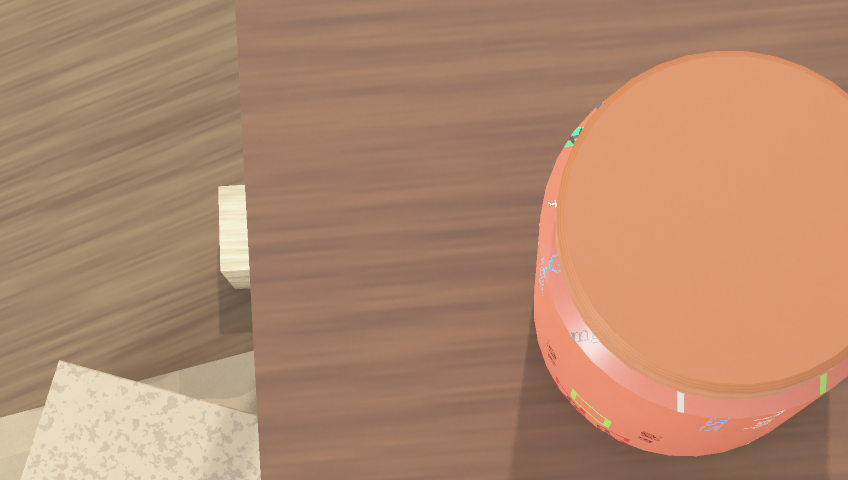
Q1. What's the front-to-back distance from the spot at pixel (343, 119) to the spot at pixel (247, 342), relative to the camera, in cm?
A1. Looks like 42.6 cm.

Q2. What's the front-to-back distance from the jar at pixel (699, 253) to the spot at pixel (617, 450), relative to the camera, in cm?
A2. Looks like 11.5 cm.

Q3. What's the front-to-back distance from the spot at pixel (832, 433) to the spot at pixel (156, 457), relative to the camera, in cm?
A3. Looks like 37.2 cm.

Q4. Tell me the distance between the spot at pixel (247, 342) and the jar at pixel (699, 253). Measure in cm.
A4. Roughly 59.3 cm.

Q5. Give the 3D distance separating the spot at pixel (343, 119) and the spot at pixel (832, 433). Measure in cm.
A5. ~17.7 cm

